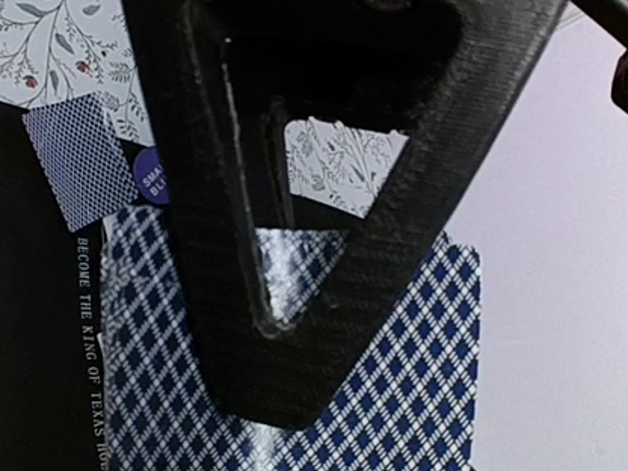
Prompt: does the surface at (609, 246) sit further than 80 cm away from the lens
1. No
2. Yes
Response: 1.

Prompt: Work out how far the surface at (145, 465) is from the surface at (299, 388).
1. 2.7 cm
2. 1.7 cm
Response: 1.

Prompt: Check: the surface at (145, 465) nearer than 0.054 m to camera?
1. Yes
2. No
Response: 2.

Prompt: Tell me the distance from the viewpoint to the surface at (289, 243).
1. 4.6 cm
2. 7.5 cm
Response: 2.

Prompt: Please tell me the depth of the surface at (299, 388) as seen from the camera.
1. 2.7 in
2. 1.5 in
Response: 1.

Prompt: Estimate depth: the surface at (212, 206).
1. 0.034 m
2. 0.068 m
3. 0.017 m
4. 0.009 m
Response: 2.

